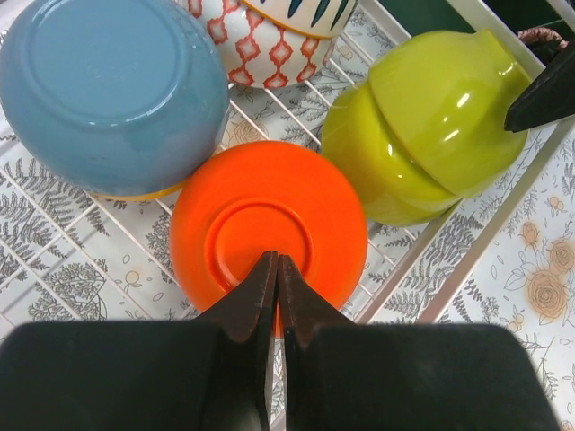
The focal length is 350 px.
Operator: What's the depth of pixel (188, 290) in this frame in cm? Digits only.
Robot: 16.2
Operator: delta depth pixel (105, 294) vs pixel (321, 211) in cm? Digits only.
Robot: 7.3
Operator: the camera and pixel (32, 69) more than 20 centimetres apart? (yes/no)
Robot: No.
